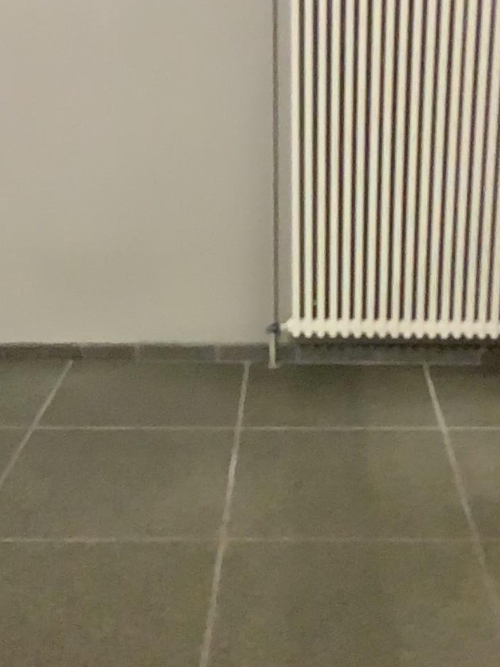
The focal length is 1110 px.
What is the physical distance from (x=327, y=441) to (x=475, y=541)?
29.5 inches

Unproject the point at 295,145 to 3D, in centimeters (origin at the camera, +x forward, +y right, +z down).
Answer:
(385, 16, -65)

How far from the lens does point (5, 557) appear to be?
2.88 metres

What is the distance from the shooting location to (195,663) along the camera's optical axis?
7.97 feet

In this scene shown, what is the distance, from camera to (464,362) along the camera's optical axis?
410 cm

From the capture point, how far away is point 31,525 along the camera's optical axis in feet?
9.97

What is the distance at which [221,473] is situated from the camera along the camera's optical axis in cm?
333

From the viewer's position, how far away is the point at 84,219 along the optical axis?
13.5 ft

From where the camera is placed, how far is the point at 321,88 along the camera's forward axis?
380 cm

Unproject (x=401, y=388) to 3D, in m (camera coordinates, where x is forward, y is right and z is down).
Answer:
(3.92, 0.54, 0.20)

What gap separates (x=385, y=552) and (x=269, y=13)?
1.96 m

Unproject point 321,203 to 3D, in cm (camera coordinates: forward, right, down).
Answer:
(392, 26, -46)

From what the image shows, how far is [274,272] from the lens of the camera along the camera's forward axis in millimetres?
4123

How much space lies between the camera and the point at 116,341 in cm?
429
